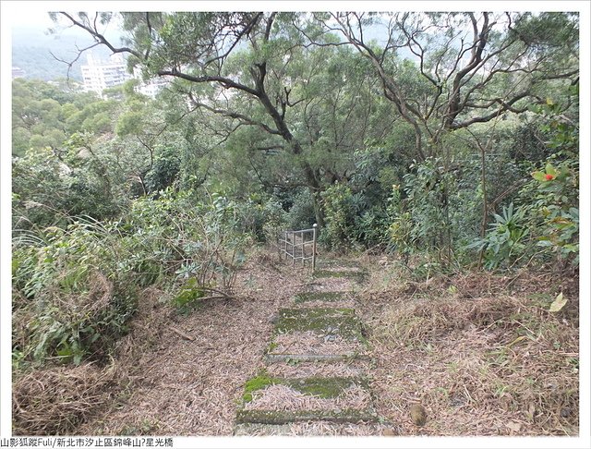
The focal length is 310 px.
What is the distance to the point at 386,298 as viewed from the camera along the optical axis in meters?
3.07

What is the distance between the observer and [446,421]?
152cm

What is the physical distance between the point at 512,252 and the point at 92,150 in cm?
686

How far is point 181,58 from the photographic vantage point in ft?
14.2

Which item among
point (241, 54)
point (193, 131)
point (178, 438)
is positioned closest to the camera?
point (178, 438)

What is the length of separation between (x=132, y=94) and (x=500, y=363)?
673cm

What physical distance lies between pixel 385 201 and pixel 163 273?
4639 millimetres

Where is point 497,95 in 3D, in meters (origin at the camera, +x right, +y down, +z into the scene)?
(4.08, -2.60, 6.20)

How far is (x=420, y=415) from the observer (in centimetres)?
155

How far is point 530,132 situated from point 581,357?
182 inches

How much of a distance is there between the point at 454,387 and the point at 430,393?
141mm

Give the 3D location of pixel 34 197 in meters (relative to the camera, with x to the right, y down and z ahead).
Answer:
(-3.76, -0.39, 4.42)

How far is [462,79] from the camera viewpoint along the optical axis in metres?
5.87

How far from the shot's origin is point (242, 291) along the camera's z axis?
11.4 feet

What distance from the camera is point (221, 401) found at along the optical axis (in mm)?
1824

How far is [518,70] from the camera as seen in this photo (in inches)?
225

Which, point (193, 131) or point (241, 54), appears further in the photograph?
point (193, 131)

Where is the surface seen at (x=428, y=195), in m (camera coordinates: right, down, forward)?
(1.39, -0.30, 3.21)

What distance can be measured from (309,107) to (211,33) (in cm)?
368

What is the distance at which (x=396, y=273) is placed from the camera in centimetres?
346

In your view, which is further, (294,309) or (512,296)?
(294,309)

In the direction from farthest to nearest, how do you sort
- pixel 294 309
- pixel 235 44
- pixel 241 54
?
pixel 241 54 > pixel 235 44 > pixel 294 309
